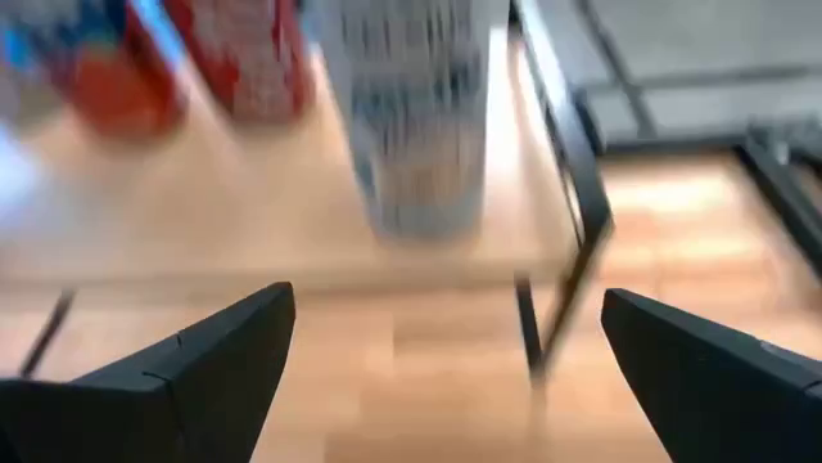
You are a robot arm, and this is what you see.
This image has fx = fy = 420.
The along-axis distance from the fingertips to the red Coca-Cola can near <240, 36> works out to 13.4 cm.
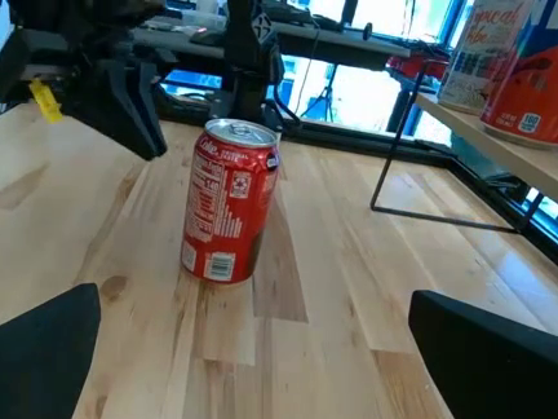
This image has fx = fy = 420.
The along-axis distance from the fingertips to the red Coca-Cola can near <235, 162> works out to 19.7 cm.
